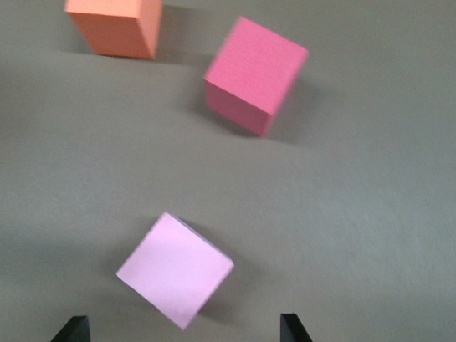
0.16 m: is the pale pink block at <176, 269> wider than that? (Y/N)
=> N.
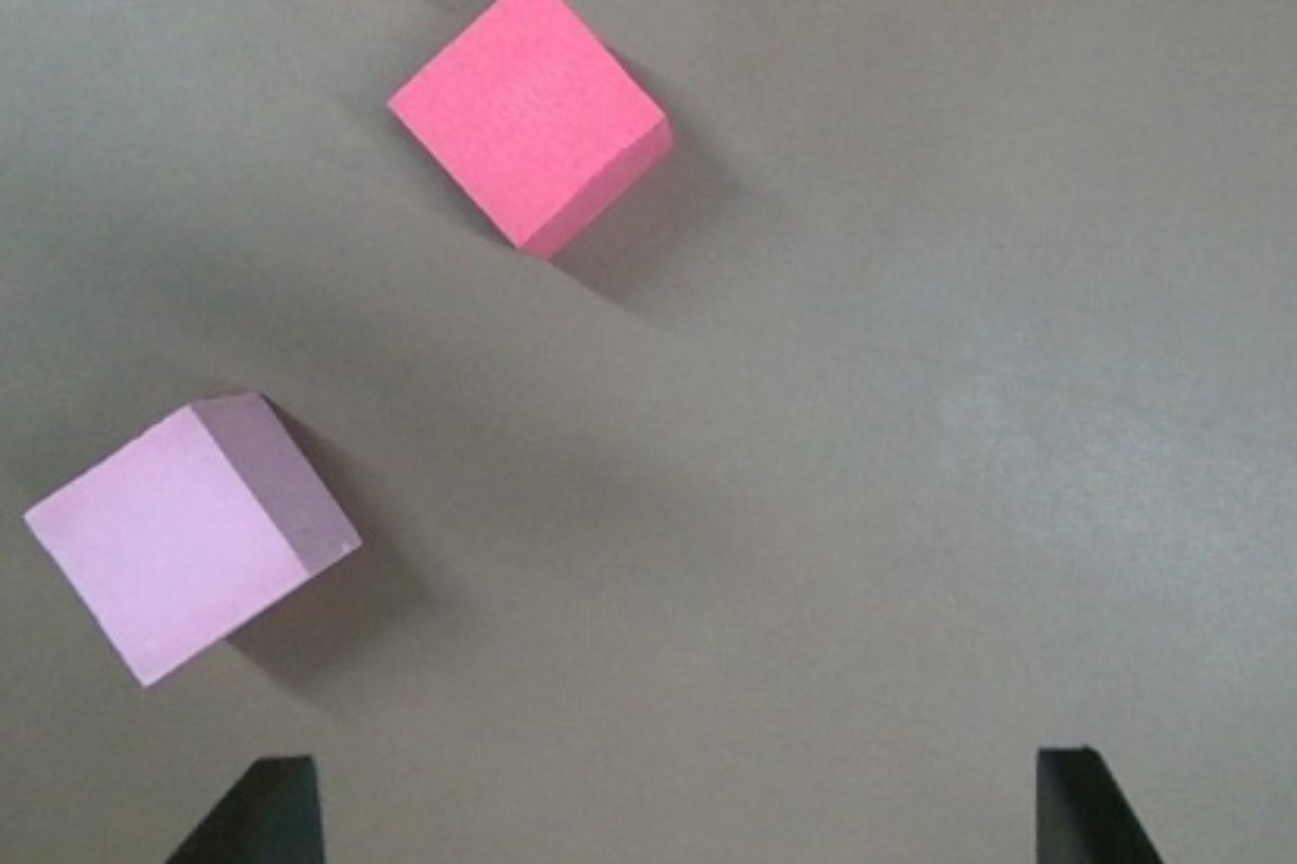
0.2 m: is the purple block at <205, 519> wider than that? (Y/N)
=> N.
